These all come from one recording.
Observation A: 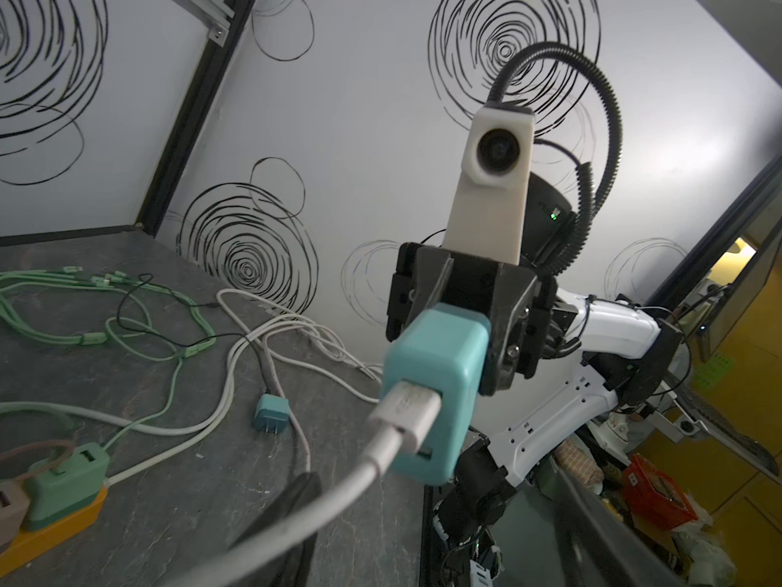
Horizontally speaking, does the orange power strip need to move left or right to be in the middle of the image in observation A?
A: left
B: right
B

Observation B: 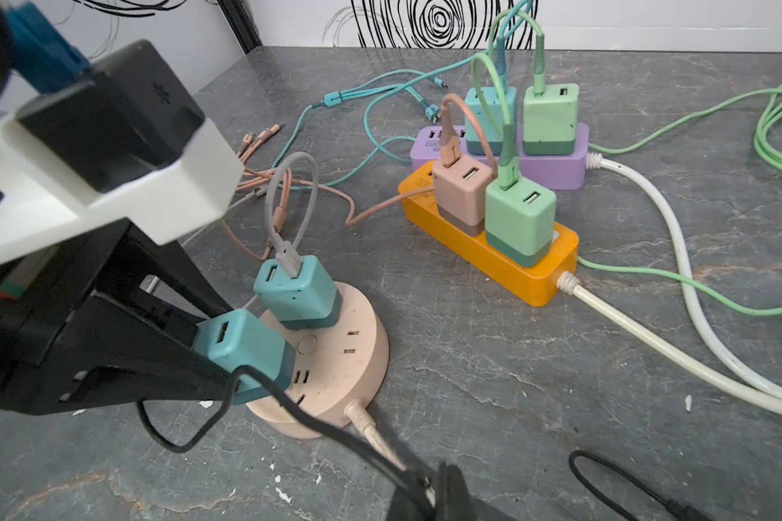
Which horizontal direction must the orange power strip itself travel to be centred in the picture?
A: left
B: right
A

